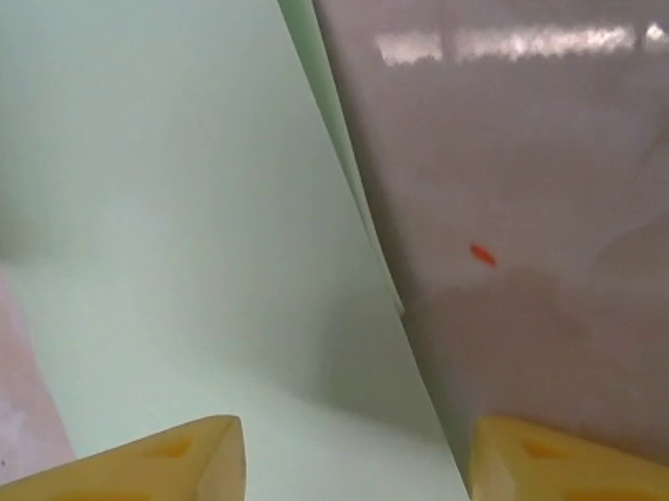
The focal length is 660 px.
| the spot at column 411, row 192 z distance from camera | 9.1cm. |
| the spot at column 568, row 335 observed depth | 8.5cm. |
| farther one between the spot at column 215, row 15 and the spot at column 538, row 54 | The spot at column 215, row 15. |
